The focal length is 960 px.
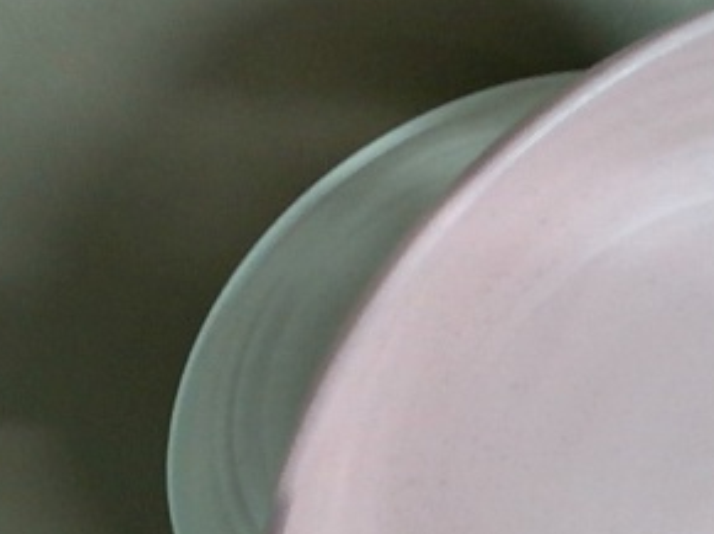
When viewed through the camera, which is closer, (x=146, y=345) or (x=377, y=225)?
(x=377, y=225)

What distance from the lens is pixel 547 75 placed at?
0.22 m

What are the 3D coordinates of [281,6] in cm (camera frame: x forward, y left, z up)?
(20.5, 1.6, 5.6)

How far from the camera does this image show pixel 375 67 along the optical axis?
216 millimetres

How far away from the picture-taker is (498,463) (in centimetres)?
19.0

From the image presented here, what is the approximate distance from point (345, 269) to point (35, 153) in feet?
0.24

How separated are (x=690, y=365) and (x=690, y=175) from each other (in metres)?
0.04

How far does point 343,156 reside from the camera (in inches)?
8.77

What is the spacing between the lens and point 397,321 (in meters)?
0.16

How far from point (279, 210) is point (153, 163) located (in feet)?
0.10

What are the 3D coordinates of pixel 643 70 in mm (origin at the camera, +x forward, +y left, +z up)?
(147, -43, 30)

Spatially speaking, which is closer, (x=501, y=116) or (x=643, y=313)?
(x=643, y=313)

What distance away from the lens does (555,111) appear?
0.14 metres

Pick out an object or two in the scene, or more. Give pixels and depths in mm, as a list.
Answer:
- green plate (269, 397): 222 mm

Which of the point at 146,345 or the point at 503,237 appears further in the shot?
the point at 146,345

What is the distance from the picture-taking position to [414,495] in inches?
7.21

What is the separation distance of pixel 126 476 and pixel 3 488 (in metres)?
0.03

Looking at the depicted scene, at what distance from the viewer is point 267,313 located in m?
0.21
